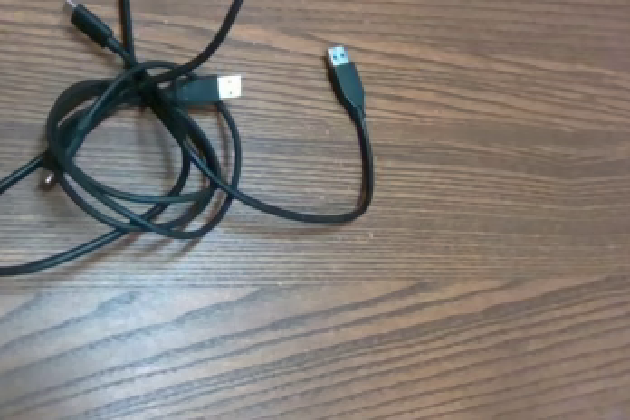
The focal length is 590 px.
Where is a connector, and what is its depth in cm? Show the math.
Position in the image: (341, 69)
Edges: (332, 47), (359, 114)
Apparent size = √((359 − 332)² + (114 − 47)²) = 72 px
Real size ≈ 4.6 cm
Depth = focal length × real size / apparent size = 590 × 4.6 / 72 = 37.7 cm
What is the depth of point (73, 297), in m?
0.303
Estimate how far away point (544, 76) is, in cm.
43.1
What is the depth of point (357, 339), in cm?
34.9
